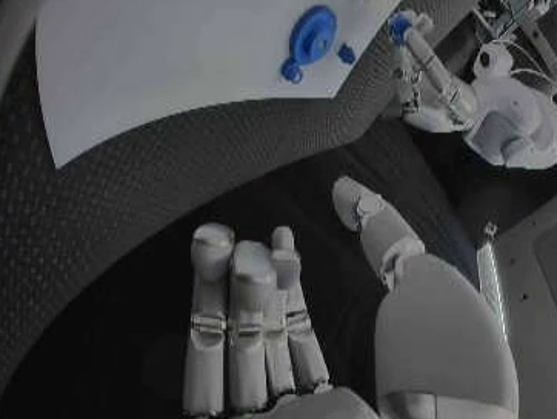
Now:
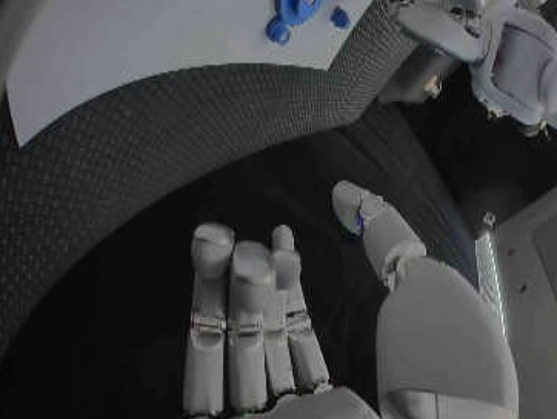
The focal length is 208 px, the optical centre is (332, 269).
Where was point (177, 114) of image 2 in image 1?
[202, 145]
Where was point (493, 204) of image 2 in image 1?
[493, 212]
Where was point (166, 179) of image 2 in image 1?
[188, 200]
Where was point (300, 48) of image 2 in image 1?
[311, 83]
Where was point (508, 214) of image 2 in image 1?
[509, 225]
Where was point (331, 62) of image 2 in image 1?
[337, 91]
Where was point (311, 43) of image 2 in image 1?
[321, 78]
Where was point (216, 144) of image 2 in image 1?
[233, 168]
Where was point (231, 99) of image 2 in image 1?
[248, 130]
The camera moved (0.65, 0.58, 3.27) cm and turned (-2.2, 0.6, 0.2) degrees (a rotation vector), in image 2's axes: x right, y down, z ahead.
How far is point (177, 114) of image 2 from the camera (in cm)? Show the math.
Same point in image 1: (202, 145)
Lens distortion: too large to triangulate
Depth by eye ~ 15.0 cm
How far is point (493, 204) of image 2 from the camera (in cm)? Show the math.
Same point in image 1: (493, 212)
Lens distortion: too large to triangulate
Depth by eye ~ 222.8 cm
